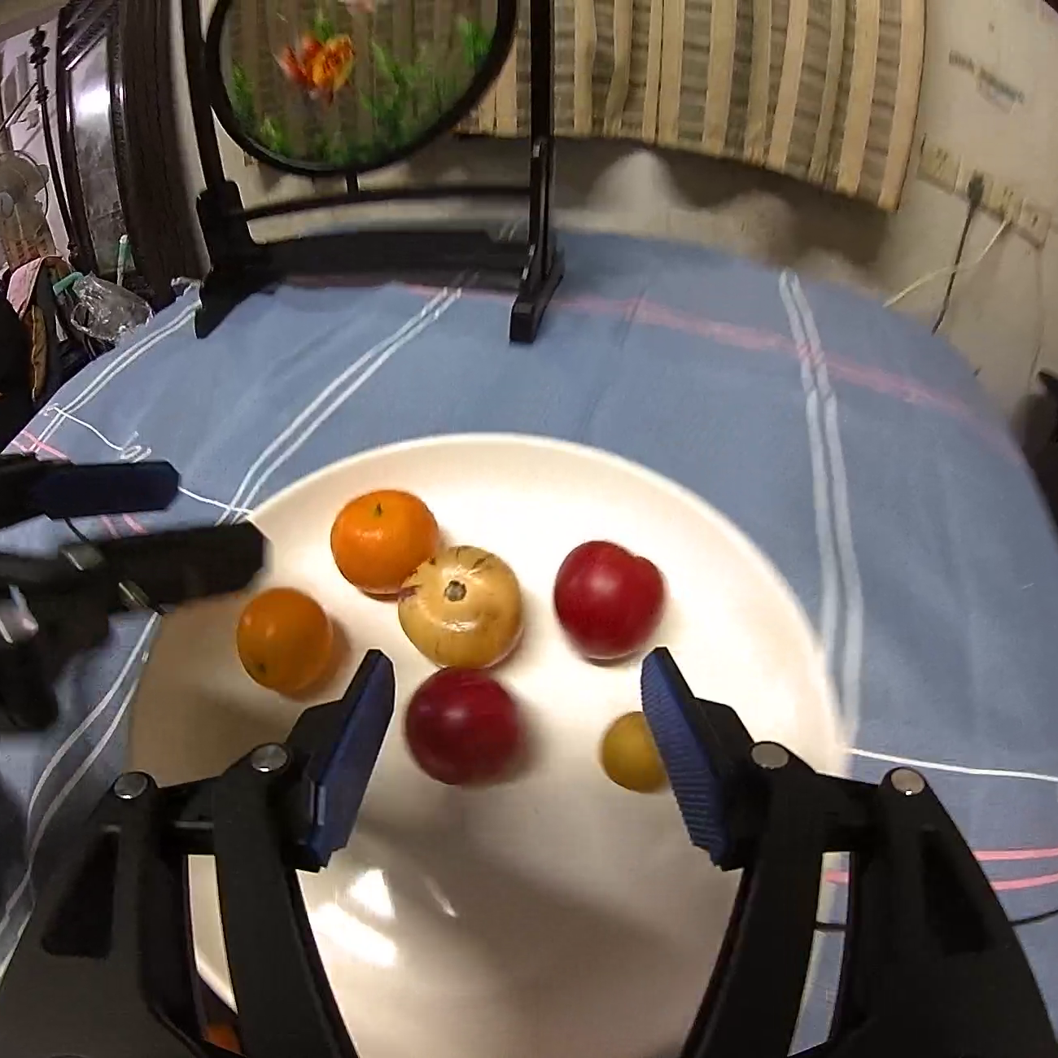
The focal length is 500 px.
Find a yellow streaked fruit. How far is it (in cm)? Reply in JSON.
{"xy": [460, 605], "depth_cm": 16.9}
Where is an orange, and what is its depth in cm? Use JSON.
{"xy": [285, 640], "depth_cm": 15.7}
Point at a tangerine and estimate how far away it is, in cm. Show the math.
Position in the image: (382, 539)
Endpoints: (343, 577), (419, 499)
Size in pixels = sqrt((419 - 343)^2 + (577 - 499)^2) = 109 px
True size: about 4.4 cm
Depth = focal length * true size / size in pixels = 500 * 4.4 / 109 = 20.2 cm
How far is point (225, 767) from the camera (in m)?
0.154
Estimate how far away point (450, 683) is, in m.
0.146
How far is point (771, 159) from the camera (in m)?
0.549
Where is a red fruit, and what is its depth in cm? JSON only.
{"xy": [464, 727], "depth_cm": 13.6}
